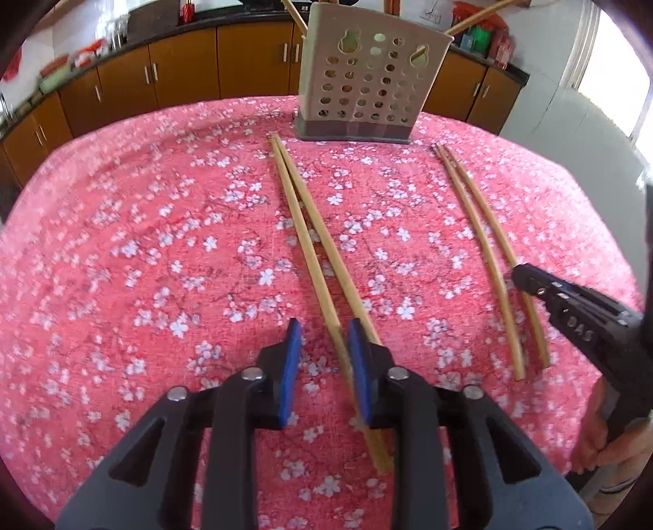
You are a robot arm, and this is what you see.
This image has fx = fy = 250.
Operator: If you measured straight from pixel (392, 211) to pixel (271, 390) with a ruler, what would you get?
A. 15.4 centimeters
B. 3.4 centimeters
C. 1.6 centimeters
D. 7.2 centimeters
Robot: A
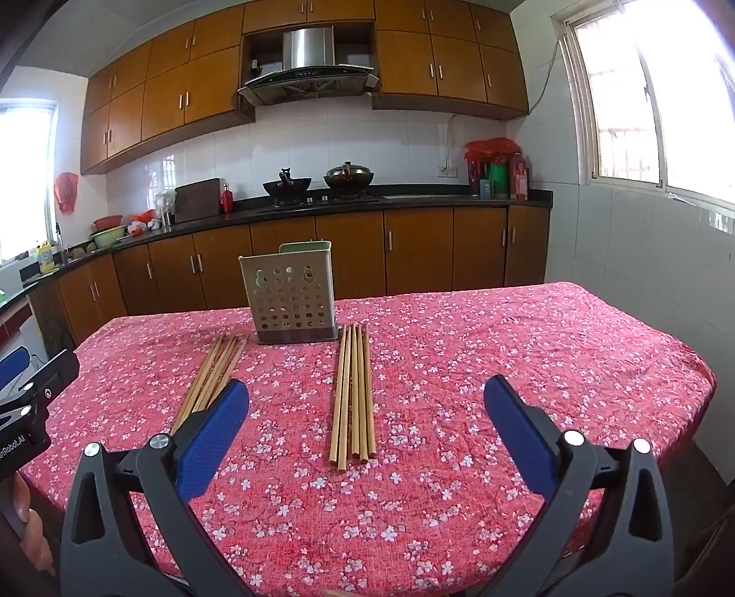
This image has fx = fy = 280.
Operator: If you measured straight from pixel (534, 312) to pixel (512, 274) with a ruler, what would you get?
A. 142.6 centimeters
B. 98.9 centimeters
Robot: A
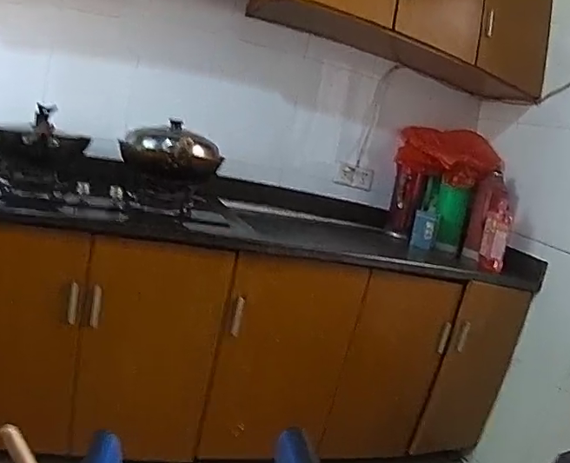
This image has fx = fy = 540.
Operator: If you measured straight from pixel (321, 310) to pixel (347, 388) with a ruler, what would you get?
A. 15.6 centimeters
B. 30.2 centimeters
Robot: B
